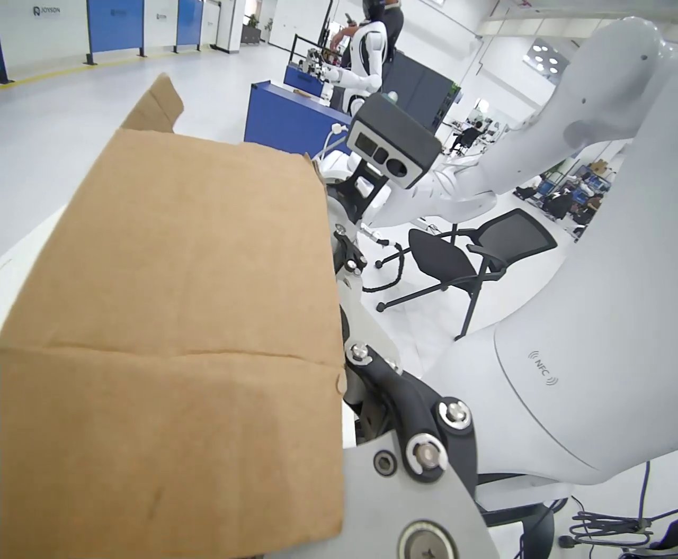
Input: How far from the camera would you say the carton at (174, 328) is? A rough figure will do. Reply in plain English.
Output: The carton at (174, 328) sits 6 centimeters from the camera.
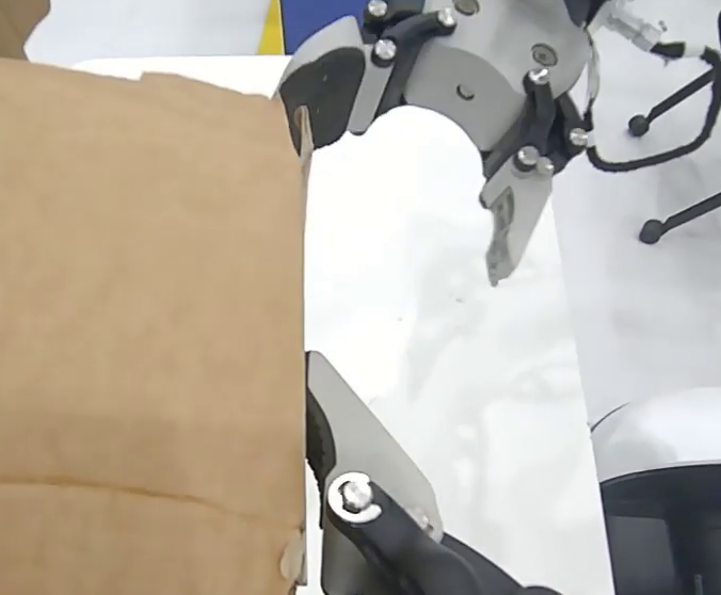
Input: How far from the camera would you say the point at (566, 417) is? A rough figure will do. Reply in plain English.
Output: The point at (566, 417) sits 39 centimeters from the camera.
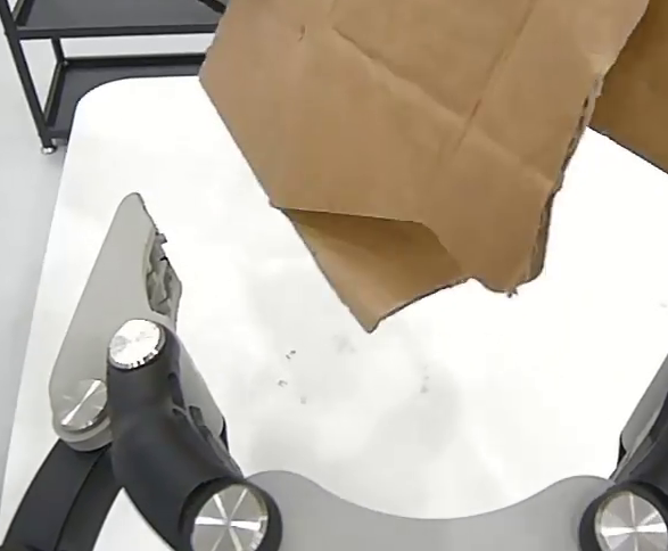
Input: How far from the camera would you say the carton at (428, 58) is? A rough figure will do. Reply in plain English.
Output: The carton at (428, 58) sits 8 centimeters from the camera.
